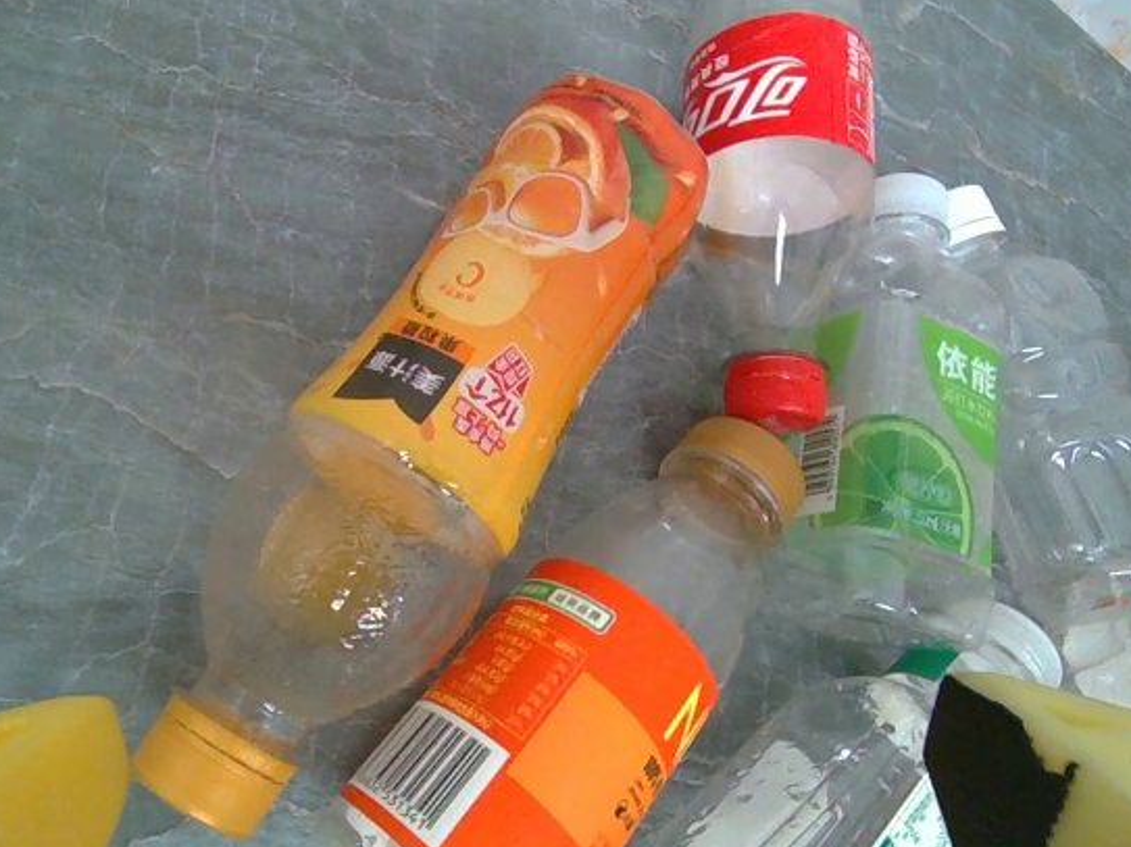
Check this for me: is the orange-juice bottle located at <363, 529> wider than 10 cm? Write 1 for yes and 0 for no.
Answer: 0
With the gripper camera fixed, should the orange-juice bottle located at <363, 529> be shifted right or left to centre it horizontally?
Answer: right
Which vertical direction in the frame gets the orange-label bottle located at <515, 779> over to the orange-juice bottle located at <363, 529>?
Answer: up
